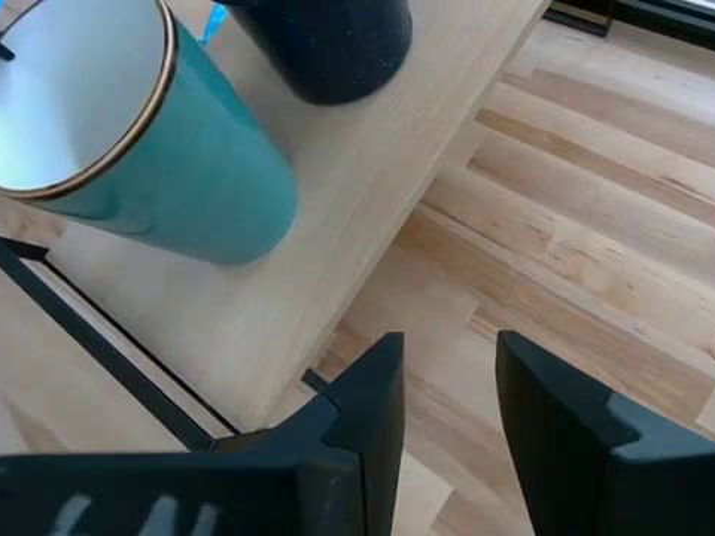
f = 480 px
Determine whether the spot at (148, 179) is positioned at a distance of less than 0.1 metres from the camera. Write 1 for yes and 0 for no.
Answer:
0
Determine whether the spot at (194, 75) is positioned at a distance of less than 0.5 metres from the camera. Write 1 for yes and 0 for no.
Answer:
1
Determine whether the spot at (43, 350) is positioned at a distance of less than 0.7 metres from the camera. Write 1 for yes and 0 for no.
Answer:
1
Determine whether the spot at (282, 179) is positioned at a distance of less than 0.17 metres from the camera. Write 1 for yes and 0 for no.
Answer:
0
